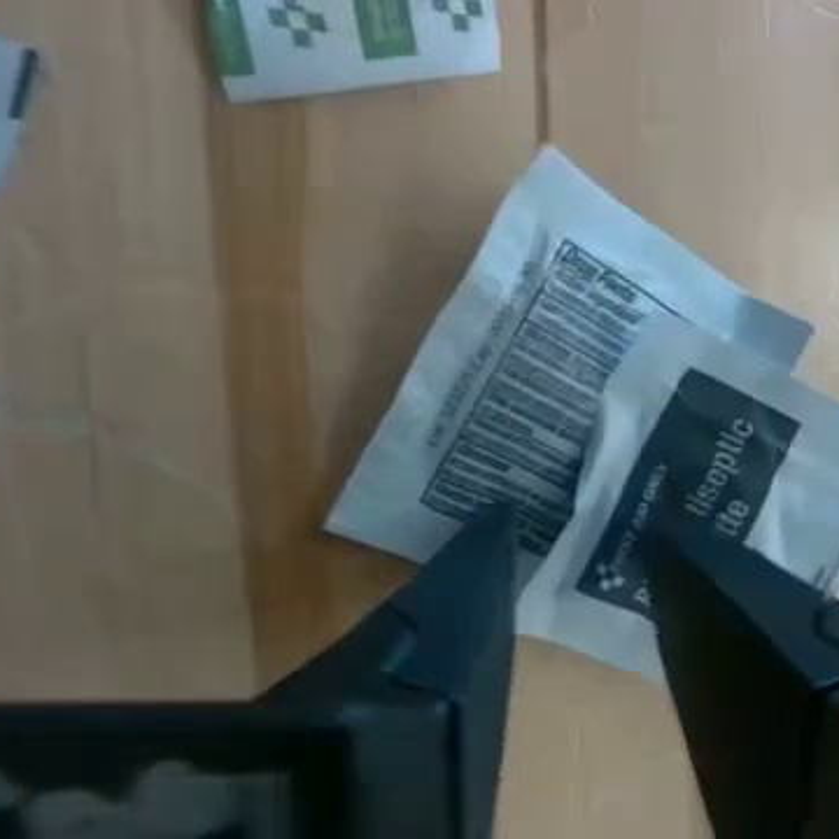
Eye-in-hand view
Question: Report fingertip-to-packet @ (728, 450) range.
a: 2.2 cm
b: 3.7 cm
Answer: a: 2.2 cm

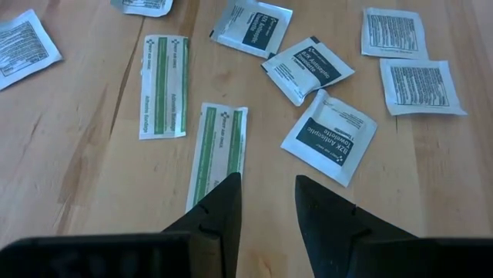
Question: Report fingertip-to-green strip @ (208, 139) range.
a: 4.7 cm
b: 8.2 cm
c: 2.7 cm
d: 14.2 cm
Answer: b: 8.2 cm

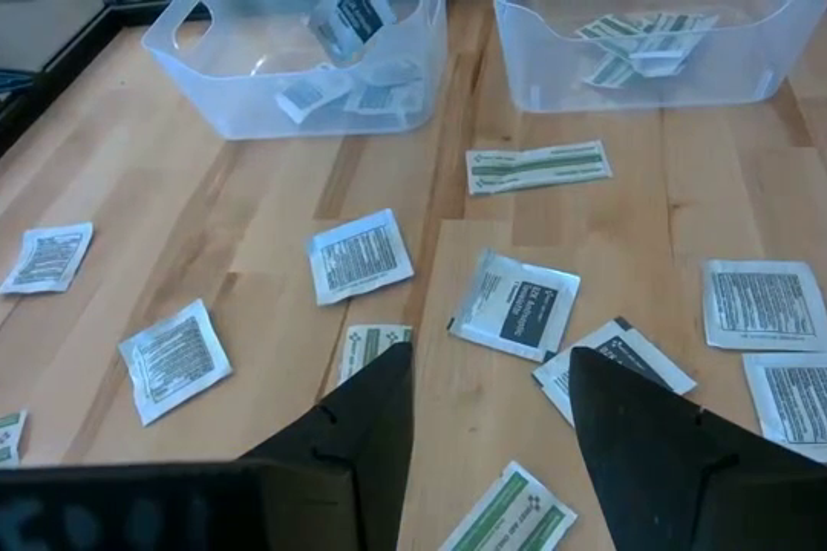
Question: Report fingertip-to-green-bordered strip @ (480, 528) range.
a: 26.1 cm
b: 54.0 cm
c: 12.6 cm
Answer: c: 12.6 cm

